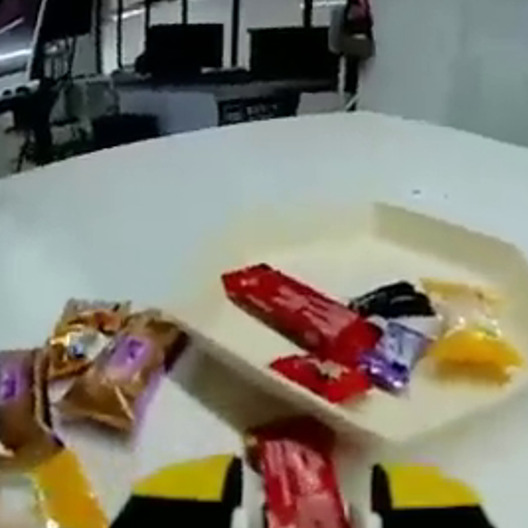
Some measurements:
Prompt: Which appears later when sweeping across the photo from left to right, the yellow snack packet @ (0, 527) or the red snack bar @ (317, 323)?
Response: the red snack bar

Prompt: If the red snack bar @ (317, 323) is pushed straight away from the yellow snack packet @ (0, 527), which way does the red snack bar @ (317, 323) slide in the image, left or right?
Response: right

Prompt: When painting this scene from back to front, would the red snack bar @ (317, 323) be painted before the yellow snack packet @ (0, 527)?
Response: yes

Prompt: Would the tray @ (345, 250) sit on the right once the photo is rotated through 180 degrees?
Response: no

